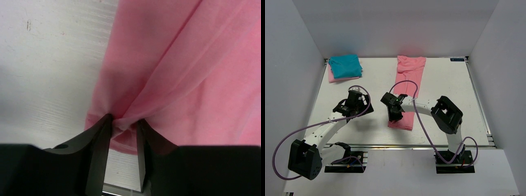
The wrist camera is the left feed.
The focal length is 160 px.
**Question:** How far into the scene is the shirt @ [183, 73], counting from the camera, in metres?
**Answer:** About 0.113 m.

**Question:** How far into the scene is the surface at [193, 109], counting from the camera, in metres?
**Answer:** About 0.133 m.

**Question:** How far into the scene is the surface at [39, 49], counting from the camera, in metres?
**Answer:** About 0.123 m.

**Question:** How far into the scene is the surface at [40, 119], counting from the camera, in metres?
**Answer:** About 0.172 m.

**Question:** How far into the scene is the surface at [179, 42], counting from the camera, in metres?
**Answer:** About 0.103 m.

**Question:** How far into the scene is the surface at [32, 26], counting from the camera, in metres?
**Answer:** About 0.113 m.

